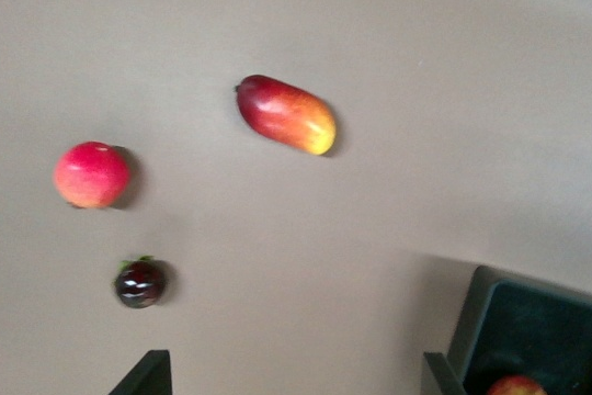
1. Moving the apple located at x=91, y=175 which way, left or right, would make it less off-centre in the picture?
Right
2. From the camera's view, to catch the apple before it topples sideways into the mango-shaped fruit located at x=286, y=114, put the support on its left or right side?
Right
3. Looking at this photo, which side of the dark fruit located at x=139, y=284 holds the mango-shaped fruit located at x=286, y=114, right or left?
Right
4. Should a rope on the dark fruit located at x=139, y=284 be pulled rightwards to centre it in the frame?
Yes
